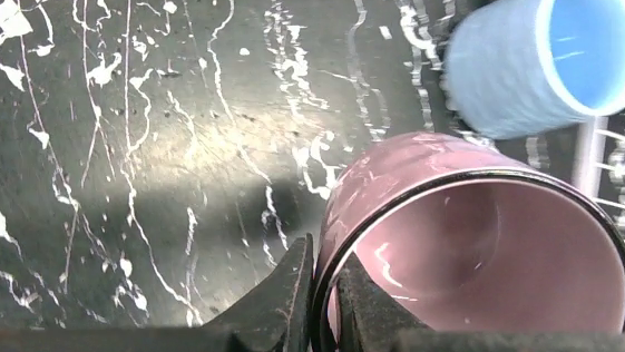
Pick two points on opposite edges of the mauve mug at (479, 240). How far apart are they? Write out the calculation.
Actual size ≈ 8.2 cm
Endpoints: (316, 279), (603, 212)
Size in pixels = √((603 − 316)² + (279 − 212)²) = 295 px
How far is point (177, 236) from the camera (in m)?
0.259
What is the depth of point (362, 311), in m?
0.088
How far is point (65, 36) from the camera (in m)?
0.236
